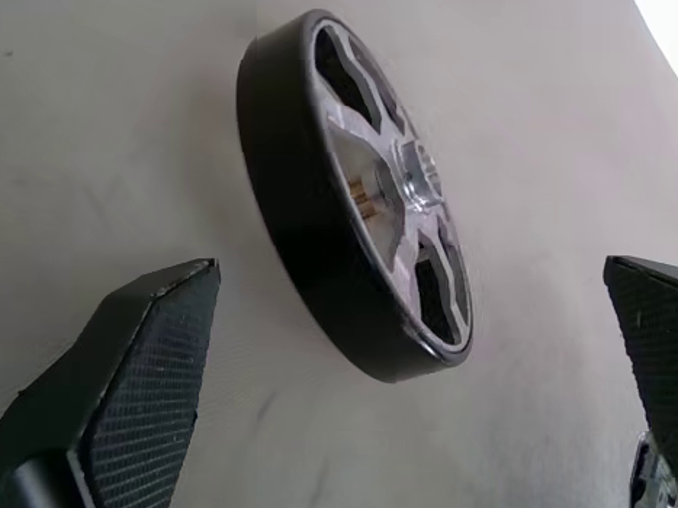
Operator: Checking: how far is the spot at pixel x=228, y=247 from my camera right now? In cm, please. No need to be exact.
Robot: Its depth is about 12 cm.
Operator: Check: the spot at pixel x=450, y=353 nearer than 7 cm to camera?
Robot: no
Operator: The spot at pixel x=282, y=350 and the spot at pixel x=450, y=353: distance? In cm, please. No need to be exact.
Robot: Looks like 4 cm.
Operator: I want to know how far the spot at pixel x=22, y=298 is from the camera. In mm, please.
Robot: 89 mm or so.
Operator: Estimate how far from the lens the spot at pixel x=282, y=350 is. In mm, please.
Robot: I'd estimate 119 mm.
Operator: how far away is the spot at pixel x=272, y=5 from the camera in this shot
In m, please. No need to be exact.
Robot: The camera is 0.16 m from the spot at pixel x=272, y=5.
